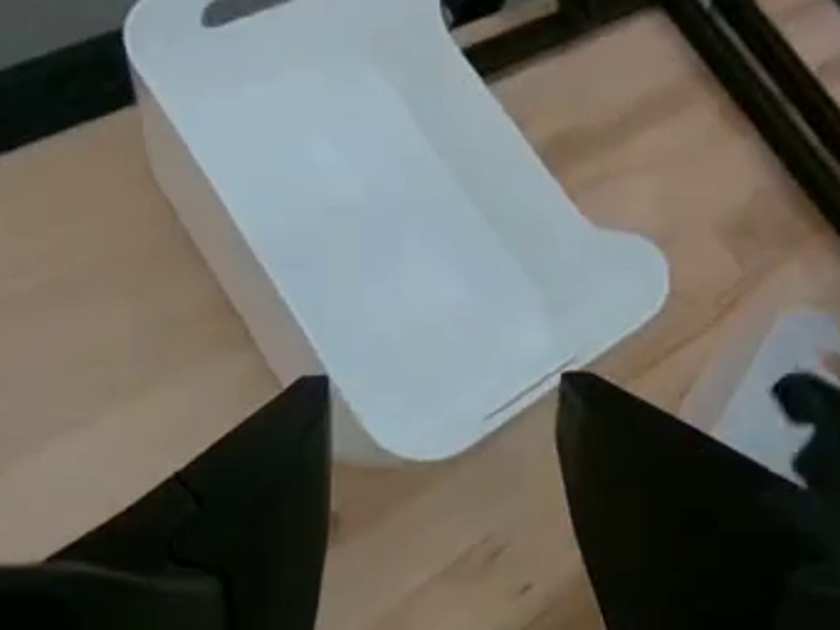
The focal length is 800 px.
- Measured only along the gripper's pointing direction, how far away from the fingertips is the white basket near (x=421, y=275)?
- 24.9 centimeters
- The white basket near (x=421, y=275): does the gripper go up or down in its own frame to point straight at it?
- down
